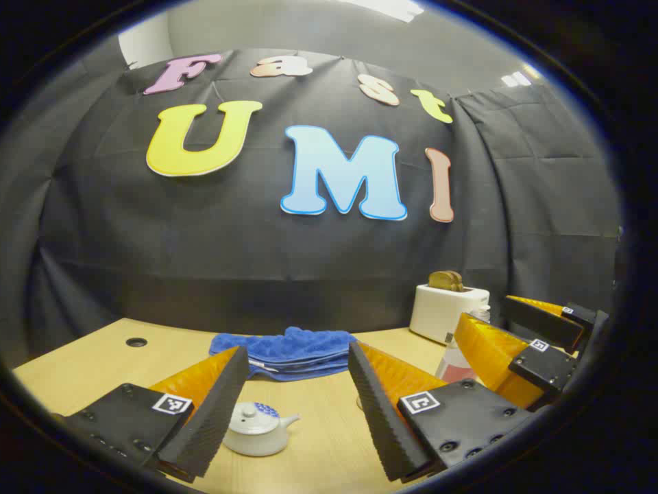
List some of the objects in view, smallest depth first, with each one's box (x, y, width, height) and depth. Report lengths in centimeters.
1. blue towel: [209, 327, 147, 54], 42.1 cm
2. white toaster: [409, 284, 80, 60], 47.0 cm
3. yellow letter U: [147, 101, 116, 75], 49.6 cm
4. blue letter M: [280, 126, 127, 94], 59.2 cm

